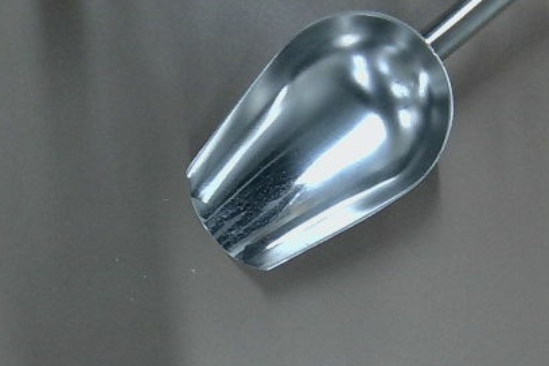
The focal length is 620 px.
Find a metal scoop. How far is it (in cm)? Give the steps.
Location: (341, 125)
Edges: (322, 18), (444, 140)
Size in pixels = sqrt((444 - 322)**2 + (140 - 18)**2) = 173 px
Actual size ~ 8.7 cm
Distance = focal length * actual size / size in pixels = 620 * 8.7 / 173 = 31.2 cm
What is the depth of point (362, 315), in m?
0.353
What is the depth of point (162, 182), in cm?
35.3
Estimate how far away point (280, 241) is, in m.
0.333
